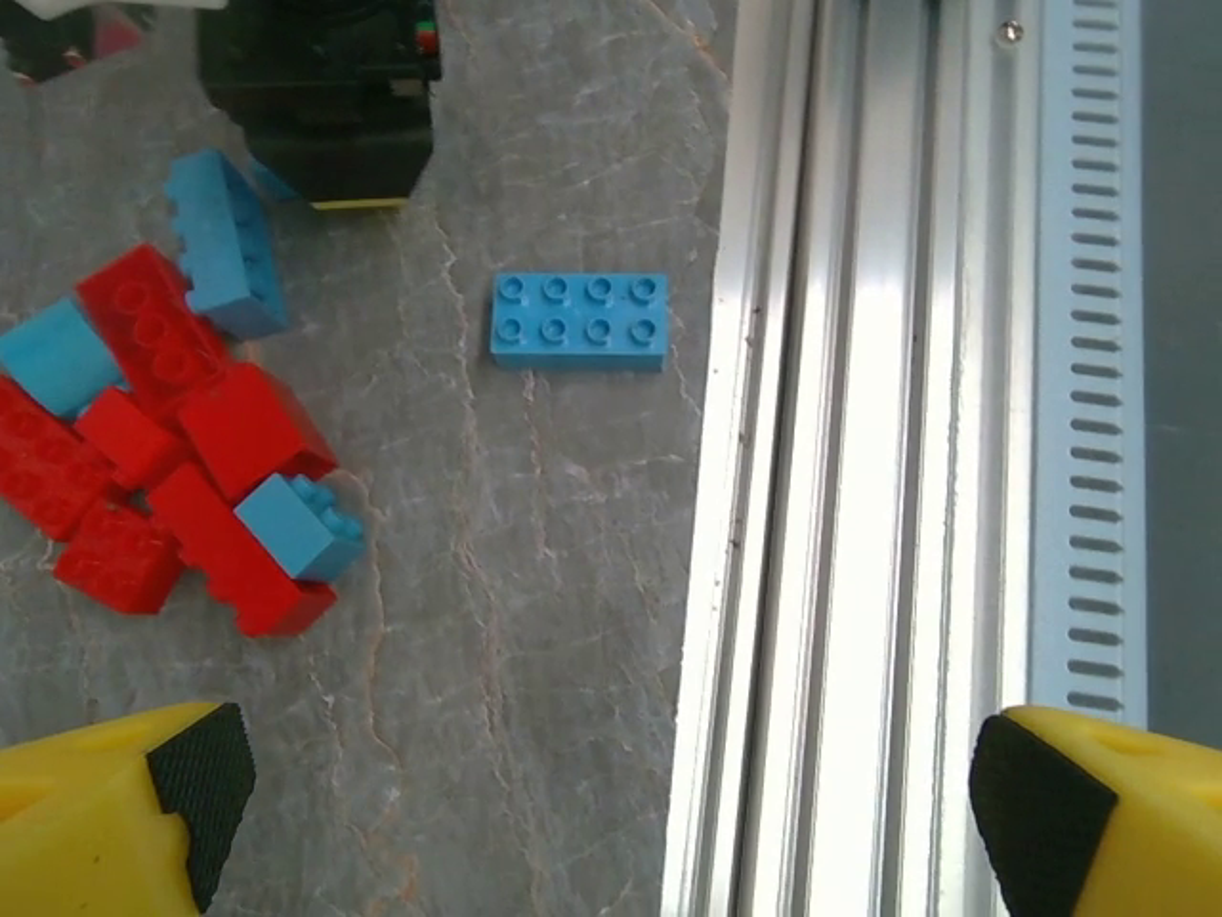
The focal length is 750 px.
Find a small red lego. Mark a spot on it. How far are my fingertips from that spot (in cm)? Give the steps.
Where the fingertips would meet: at (611, 738), depth ~ 9.4 cm
Small red lego: at (121, 558), depth ~ 26.0 cm
Ahead = object depth - fingertip depth = 26.0 - 9.4 = 16.6 cm
Right of the fingertips ~ -16.9 cm
Down from the fingertips ~ 0.0 cm
Total distance = sqrt(ahead**2 + right**2 + down**2) = sqrt(16.6**2 + (-16.9)**2 + 0.0**2) = 23.7 cm
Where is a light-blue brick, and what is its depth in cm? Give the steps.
Position in the image: (226, 262)
Edges: (202, 151), (244, 339)
Apparent size = sqrt((244 - 202)**2 + (339 - 151)**2) = 193 px
Actual size ~ 7.1 cm
Depth = focal length * actual size / apparent size = 750 * 7.1 / 193 = 27.6 cm
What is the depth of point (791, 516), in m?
0.277
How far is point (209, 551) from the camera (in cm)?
24.7
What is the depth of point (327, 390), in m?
0.291
